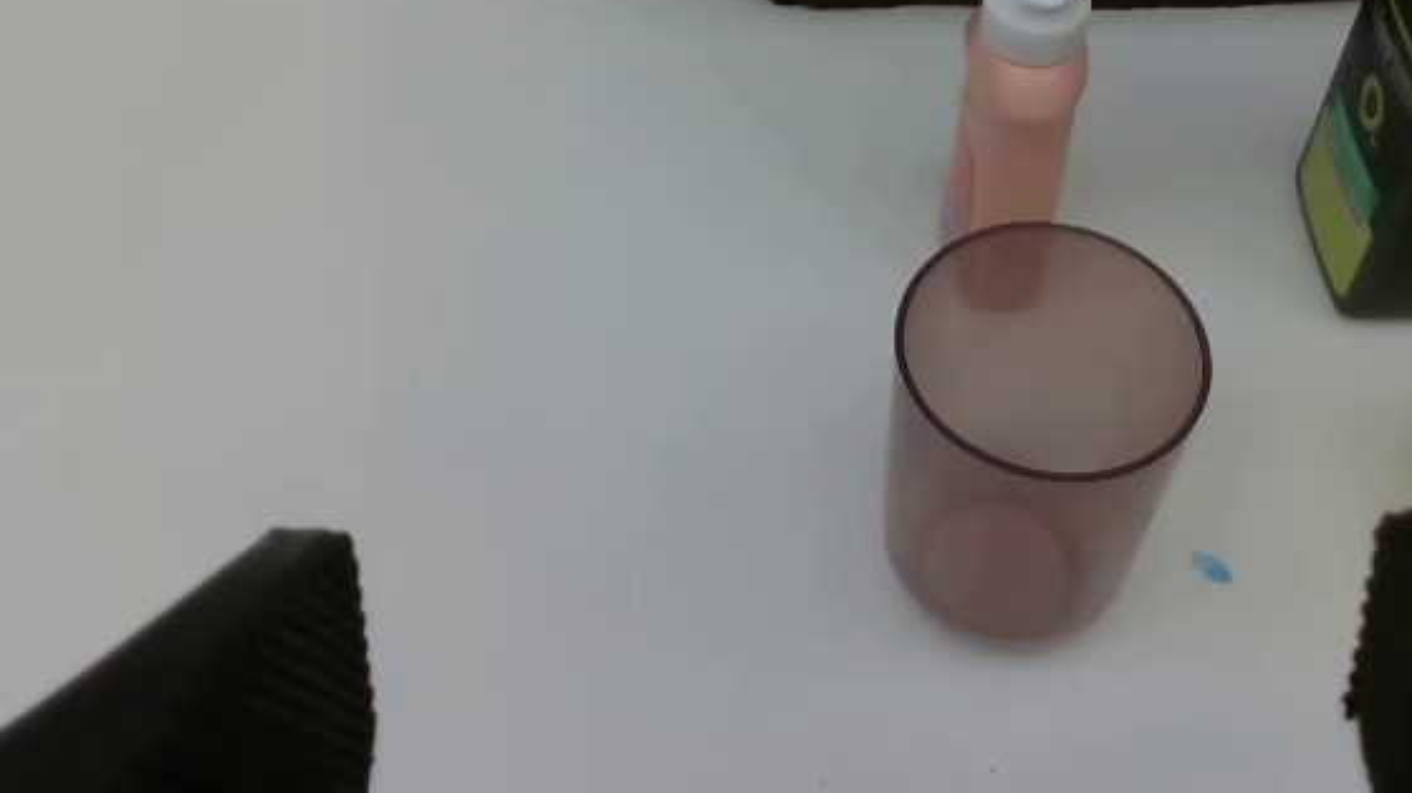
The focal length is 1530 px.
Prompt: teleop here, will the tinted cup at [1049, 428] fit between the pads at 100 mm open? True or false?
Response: True

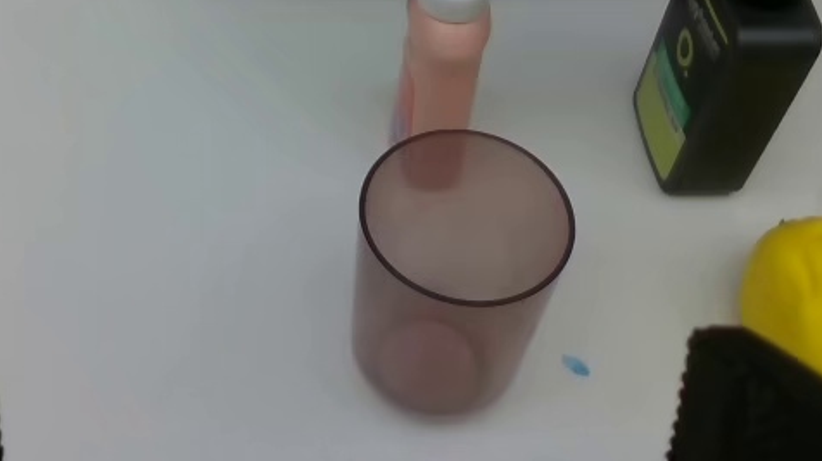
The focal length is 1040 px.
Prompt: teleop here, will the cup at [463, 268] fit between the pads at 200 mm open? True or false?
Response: True

